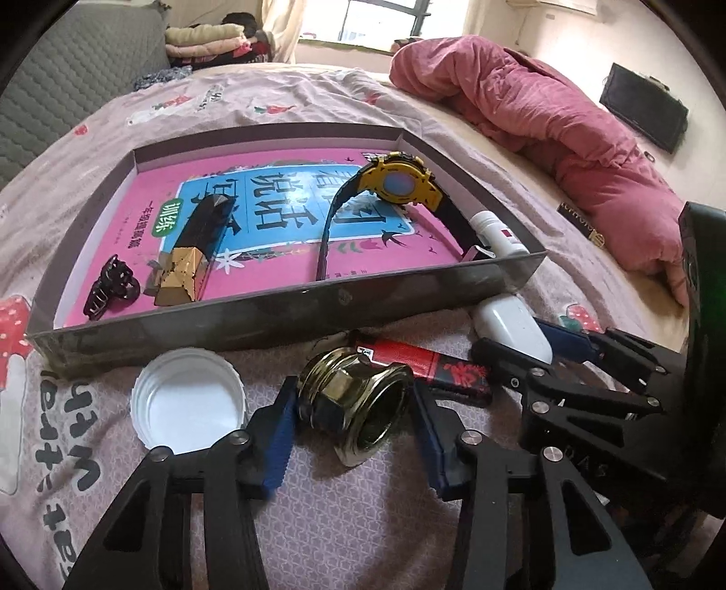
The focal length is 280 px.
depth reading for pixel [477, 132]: 59.1 centimetres.
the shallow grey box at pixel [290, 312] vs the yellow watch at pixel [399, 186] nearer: The shallow grey box.
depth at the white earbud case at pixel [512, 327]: 14.4 centimetres.
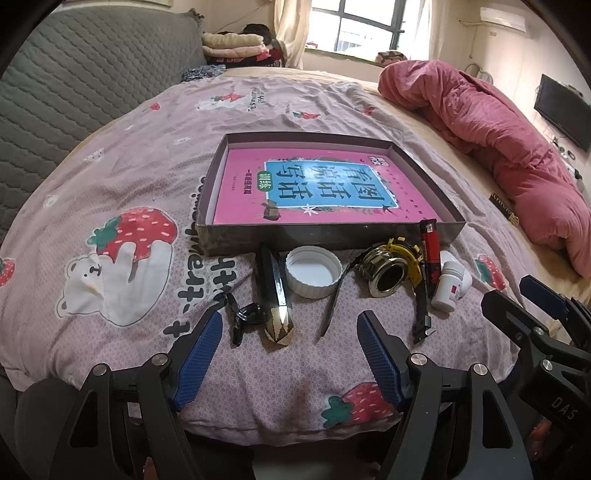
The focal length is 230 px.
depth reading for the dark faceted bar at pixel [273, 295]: 17.5 centimetres.
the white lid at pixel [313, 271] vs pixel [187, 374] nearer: Pixel [187, 374].
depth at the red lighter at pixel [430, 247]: 19.7 centimetres.
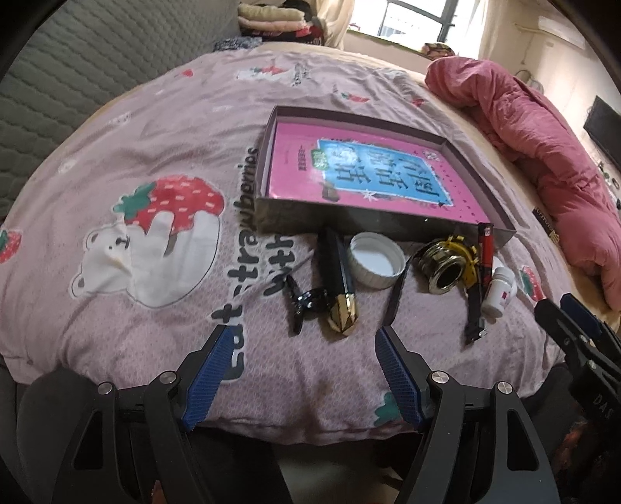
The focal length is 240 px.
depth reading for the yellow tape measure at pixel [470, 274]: 19.5 centimetres.
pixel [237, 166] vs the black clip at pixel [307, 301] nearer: The black clip at pixel [307, 301].
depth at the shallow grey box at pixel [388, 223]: 19.8 centimetres.
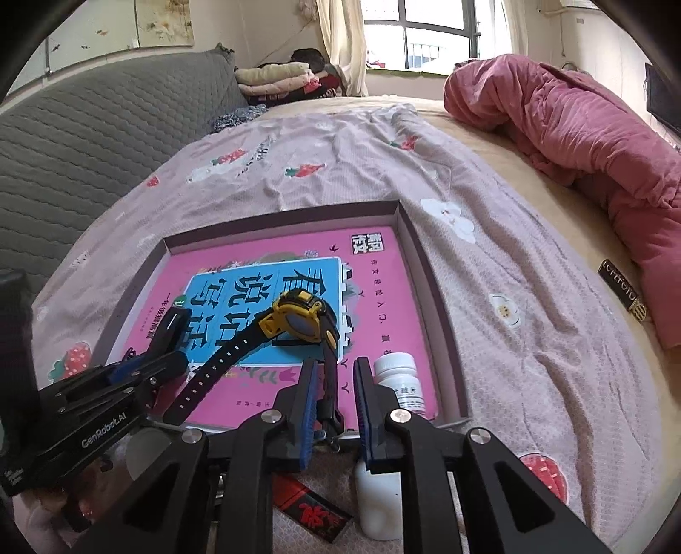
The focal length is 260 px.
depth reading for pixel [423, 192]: 34.0 centimetres.
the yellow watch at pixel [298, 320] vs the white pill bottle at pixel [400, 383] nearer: The white pill bottle.
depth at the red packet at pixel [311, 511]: 11.4 centimetres.
